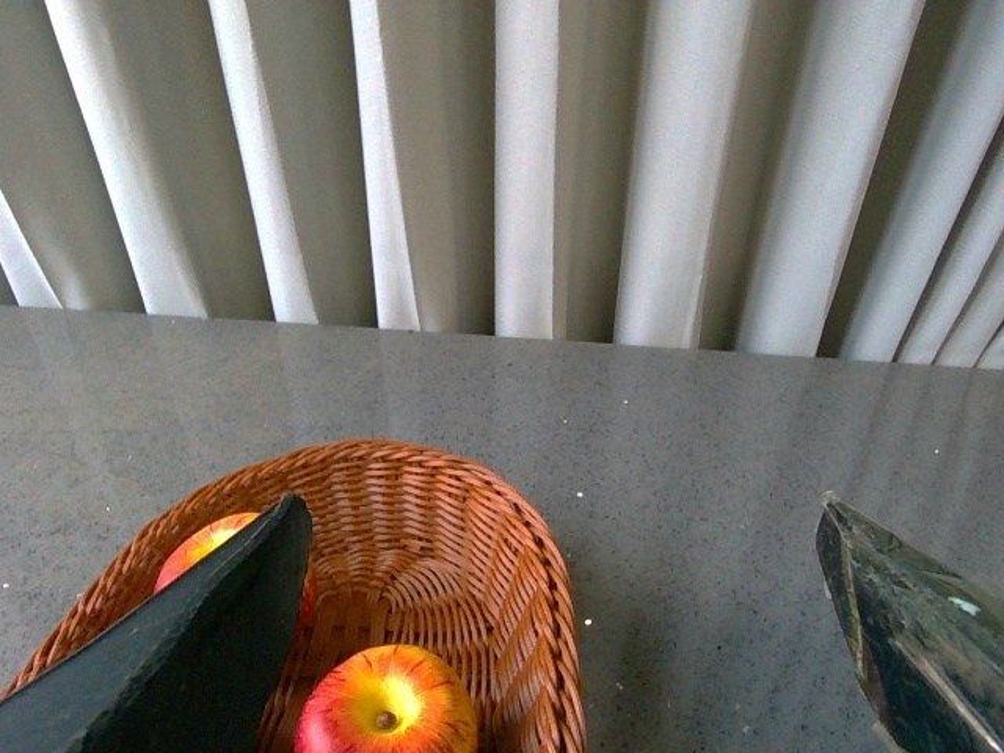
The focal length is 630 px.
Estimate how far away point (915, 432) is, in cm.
54.2
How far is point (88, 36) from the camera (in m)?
0.544
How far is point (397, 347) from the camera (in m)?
0.658
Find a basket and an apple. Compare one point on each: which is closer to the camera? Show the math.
Basket: at (433, 557), depth ≈ 39.2 cm
Apple: at (392, 698), depth ≈ 24.7 cm
Depths: 24.7 < 39.2
Closer to the camera: apple
